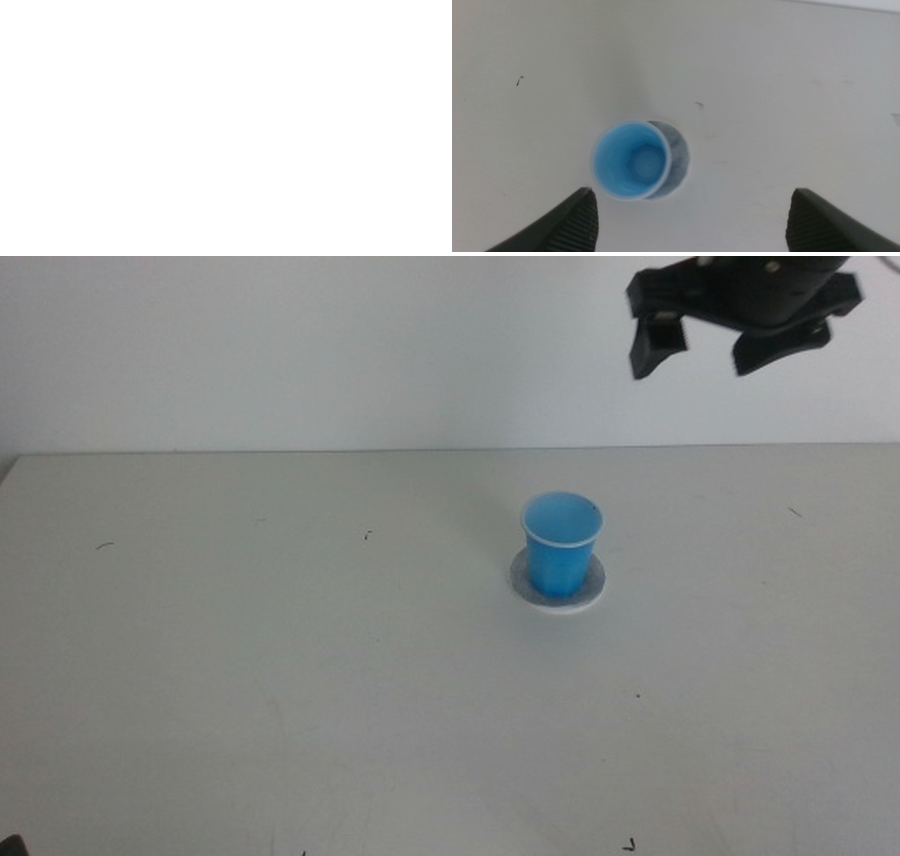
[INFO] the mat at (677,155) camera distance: 36 cm
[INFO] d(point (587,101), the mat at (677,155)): 12 cm
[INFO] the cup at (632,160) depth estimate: 36 cm
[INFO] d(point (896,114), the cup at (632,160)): 29 cm
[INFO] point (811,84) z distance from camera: 35 cm
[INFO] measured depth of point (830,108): 35 cm
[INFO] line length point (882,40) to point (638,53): 27 cm
